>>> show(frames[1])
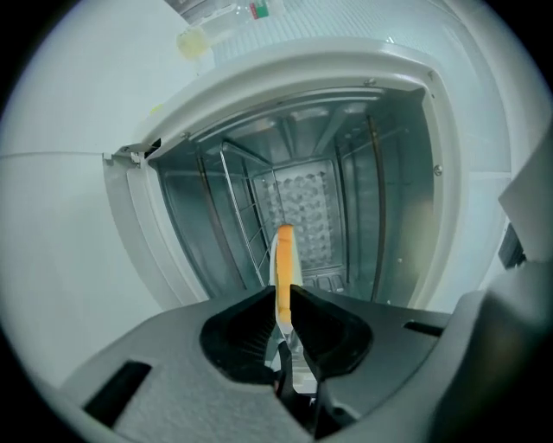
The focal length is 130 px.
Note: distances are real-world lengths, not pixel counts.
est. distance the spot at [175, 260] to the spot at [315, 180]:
28.1 centimeters
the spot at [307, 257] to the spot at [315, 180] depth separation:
6.8 centimeters
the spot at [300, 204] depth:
30.3 centimeters
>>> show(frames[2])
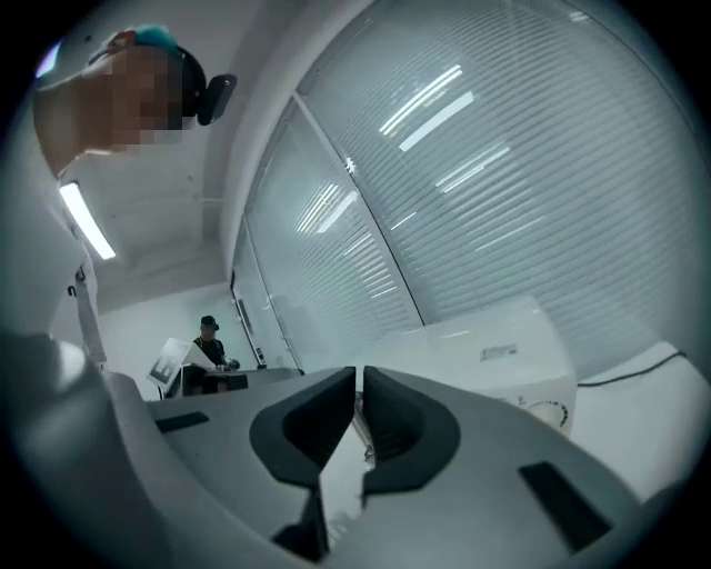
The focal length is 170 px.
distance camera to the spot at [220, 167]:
157.6 centimeters
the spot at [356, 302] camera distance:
63.0 centimeters
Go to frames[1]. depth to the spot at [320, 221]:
30.3 centimeters
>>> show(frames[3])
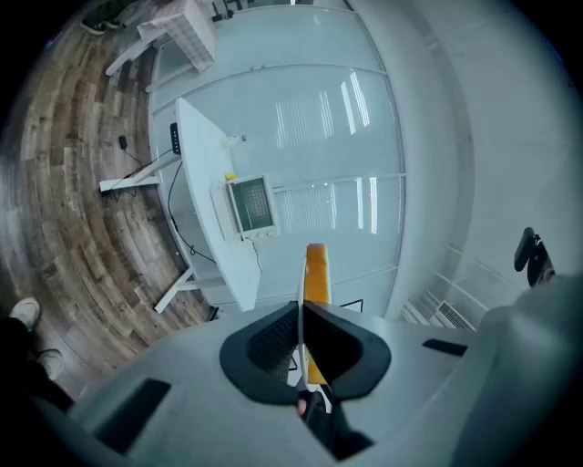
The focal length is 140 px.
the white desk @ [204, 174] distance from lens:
54.8 centimeters
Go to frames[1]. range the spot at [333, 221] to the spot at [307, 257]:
11.9 centimeters
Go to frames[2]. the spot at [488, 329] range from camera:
23.4 centimeters
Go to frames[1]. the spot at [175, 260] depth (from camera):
11.0 centimeters
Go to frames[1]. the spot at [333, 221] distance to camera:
29.3 centimeters
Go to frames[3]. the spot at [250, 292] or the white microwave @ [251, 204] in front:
the spot at [250, 292]
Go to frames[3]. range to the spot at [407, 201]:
119.4 centimeters
